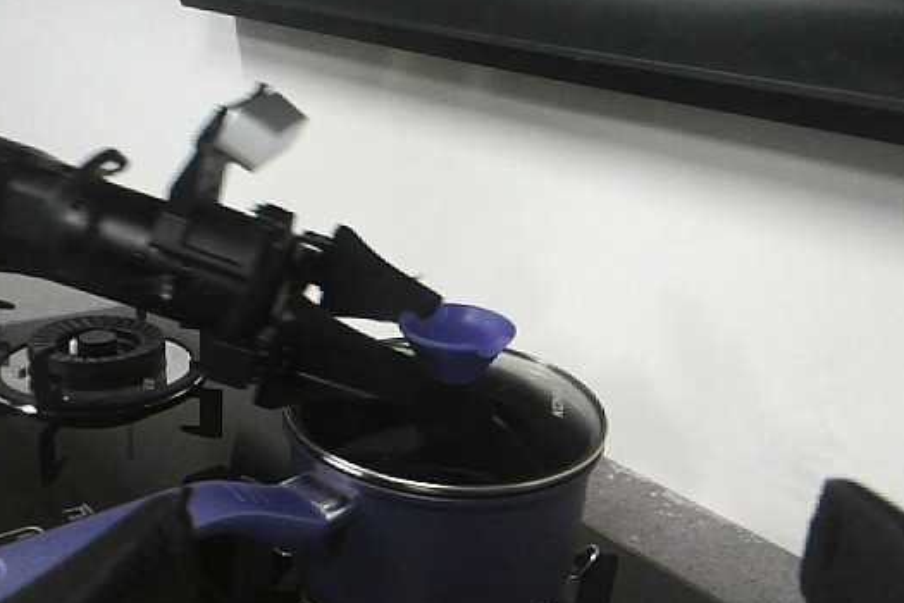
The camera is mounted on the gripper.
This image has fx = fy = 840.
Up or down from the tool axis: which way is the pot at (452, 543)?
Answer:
down
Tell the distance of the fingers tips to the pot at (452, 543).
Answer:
280 millimetres
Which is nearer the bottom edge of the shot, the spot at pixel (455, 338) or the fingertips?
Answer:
the fingertips
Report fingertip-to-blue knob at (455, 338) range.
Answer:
312 millimetres
